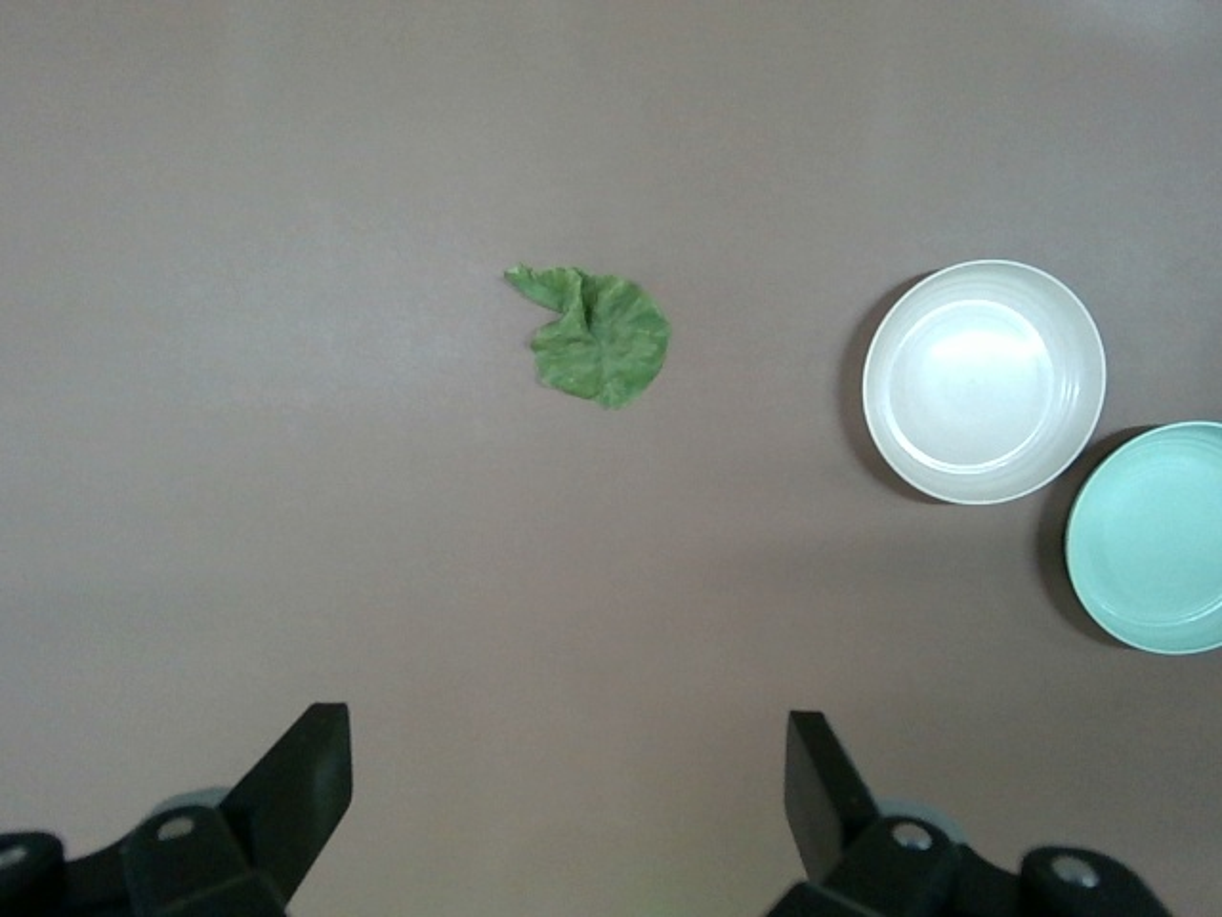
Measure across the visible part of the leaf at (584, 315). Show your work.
Physical span ≈ 9.9 cm
Edges: (560, 389), (598, 275)
Span in the image = √((598 - 560)² + (389 - 275)²) = 120 px
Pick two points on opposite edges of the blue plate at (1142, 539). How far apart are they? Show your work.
Physical span ≈ 18.5 cm
Edges: (1143, 434), (1143, 648)
Span in the image = 648 - 434 = 214 px
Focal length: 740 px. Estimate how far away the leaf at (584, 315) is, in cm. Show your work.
Distance = focal length × physical span / span in the image = 740 × 9.9 / 120 = 61.0 cm
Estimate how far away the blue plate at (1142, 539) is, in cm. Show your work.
Distance = focal length × physical span / span in the image = 740 × 18.5 / 214 = 64.0 cm
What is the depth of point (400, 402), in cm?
62.6
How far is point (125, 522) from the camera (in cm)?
64.0
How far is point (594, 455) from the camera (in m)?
0.63
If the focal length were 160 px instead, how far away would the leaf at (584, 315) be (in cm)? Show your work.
Distance = focal length × physical span / span in the image = 160 × 9.9 / 120 = 13.2 cm
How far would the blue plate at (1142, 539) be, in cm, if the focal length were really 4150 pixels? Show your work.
Distance = focal length × physical span / span in the image = 4150 × 18.5 / 214 = 358.8 cm
